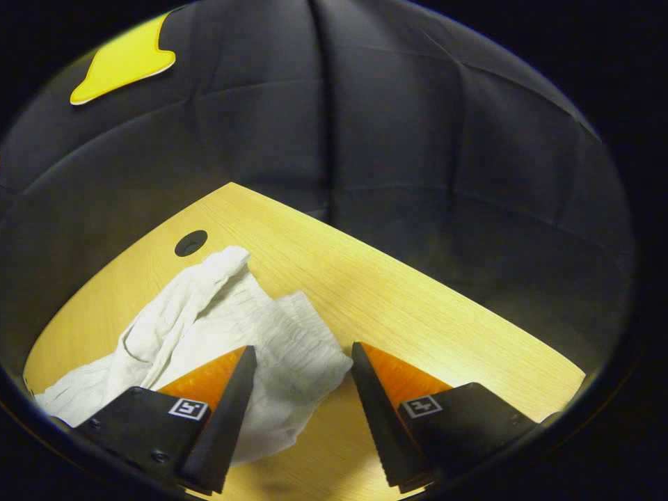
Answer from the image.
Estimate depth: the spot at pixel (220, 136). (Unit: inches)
about 12.9 inches
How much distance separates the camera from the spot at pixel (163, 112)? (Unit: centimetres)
about 20.3 centimetres
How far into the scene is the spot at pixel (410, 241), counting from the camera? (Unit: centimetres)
about 55.7 centimetres
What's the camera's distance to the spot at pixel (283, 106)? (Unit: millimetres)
about 377 millimetres
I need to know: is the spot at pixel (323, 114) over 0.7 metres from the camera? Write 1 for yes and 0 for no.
0
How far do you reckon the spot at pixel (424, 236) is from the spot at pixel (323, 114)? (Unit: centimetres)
about 41.6 centimetres
